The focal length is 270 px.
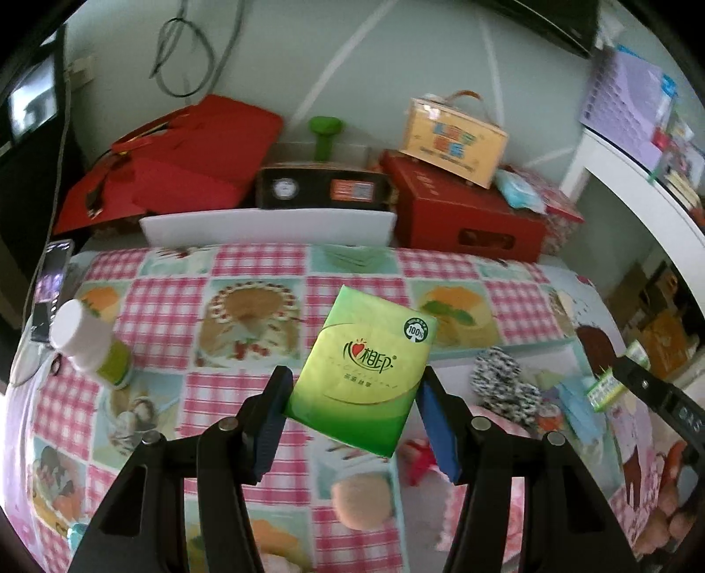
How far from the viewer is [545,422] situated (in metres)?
0.210

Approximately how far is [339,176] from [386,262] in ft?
0.448

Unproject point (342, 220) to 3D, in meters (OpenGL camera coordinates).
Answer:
(-0.013, 0.118, -0.374)

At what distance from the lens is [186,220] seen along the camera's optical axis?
33.9cm

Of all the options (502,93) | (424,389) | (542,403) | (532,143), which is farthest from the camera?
(532,143)

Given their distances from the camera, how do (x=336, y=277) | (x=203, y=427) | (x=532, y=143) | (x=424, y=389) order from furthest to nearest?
1. (x=532, y=143)
2. (x=336, y=277)
3. (x=203, y=427)
4. (x=424, y=389)

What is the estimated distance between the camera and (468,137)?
1.364 ft

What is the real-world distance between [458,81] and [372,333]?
656mm

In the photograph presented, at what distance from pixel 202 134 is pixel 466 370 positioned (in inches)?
20.33

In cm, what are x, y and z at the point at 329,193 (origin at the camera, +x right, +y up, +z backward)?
(-3.0, 15.3, -35.6)

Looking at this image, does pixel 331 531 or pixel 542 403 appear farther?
pixel 542 403

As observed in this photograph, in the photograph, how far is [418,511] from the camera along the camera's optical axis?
0.571 ft

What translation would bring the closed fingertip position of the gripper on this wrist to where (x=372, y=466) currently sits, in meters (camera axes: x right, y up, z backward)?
(0.018, -0.105, -0.071)

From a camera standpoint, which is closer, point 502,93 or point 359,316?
point 359,316

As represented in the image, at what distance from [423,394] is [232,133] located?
48.0cm

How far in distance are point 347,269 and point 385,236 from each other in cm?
10.4

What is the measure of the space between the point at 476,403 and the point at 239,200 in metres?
0.393

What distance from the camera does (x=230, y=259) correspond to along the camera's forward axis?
0.323m

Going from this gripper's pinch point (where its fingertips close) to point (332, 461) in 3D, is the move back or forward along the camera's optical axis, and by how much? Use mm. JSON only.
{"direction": "forward", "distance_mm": 71}

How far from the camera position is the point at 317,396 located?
3.91 inches

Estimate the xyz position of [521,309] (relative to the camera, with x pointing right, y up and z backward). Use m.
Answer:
(0.248, -0.009, -0.338)

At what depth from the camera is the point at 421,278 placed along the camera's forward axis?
1.133 ft

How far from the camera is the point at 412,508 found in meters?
0.176

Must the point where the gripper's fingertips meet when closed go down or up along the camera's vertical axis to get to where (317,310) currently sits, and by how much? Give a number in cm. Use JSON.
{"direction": "up", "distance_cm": 2.7}

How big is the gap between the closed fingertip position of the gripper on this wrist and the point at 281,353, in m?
0.147

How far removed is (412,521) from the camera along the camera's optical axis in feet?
0.551

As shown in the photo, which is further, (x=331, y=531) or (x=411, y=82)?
(x=411, y=82)
